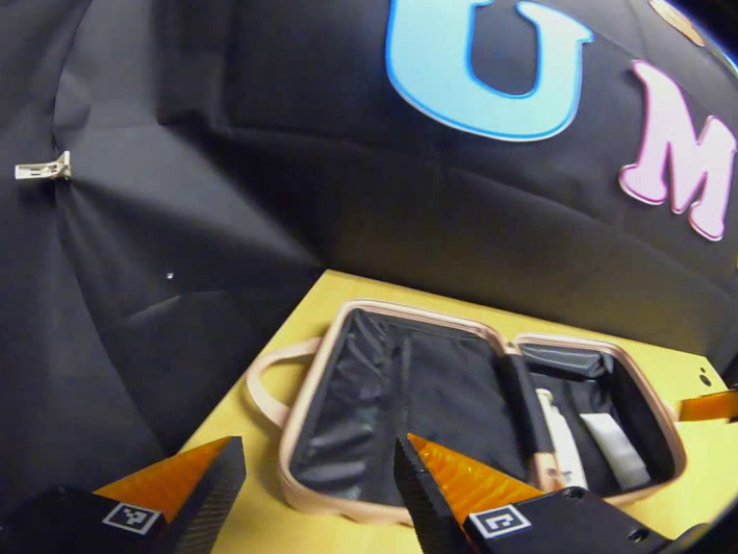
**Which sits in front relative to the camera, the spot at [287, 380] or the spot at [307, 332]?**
the spot at [287, 380]

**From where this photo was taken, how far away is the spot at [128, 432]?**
41.1 cm

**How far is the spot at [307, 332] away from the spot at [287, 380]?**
13.1 cm

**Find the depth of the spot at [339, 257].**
61.2 cm

